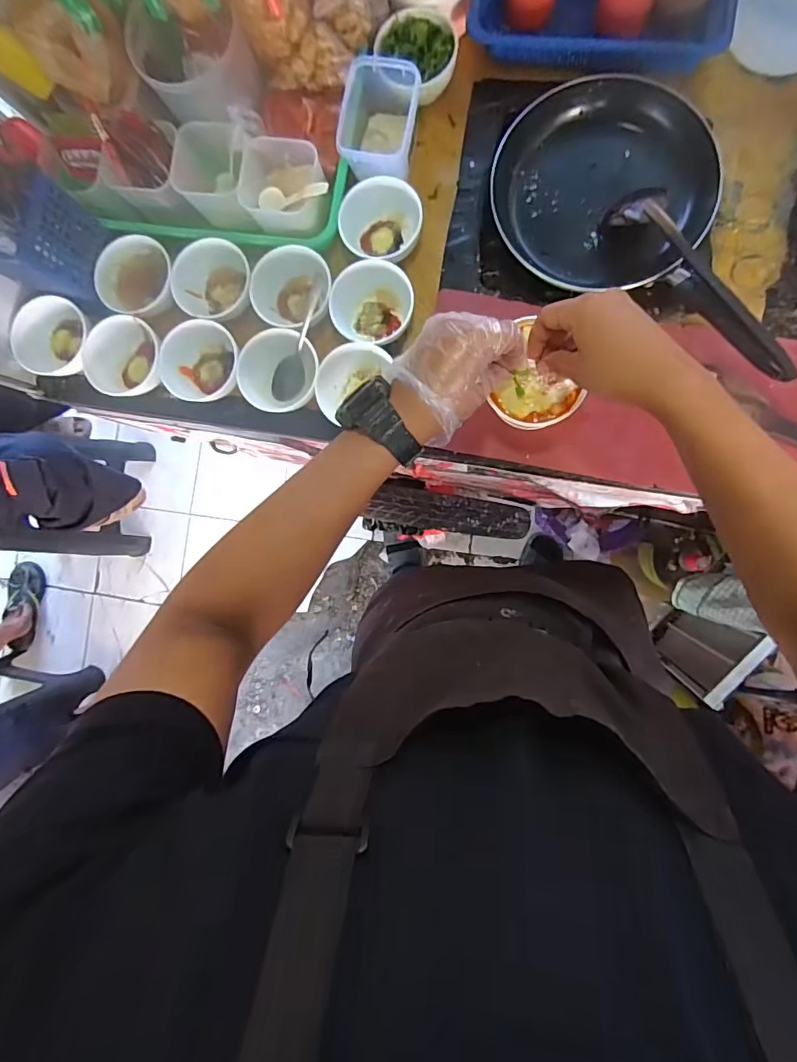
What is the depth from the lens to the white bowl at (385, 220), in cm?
57.2
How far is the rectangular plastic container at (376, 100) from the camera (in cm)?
55.5
